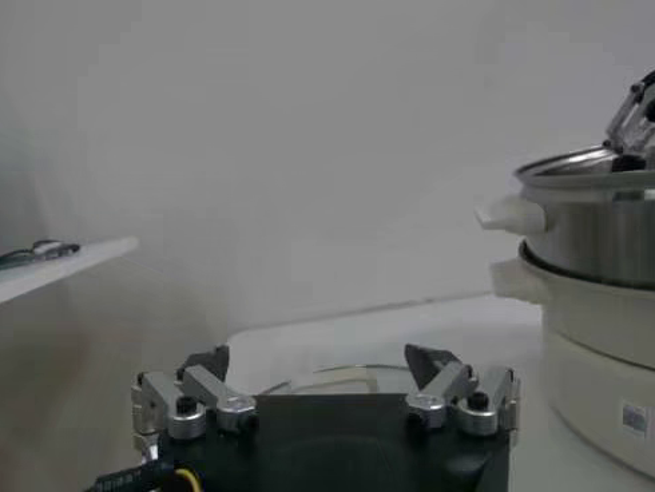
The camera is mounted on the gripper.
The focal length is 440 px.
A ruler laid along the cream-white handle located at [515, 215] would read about five centimetres.
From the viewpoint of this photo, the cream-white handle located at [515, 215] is thirty-four centimetres away.
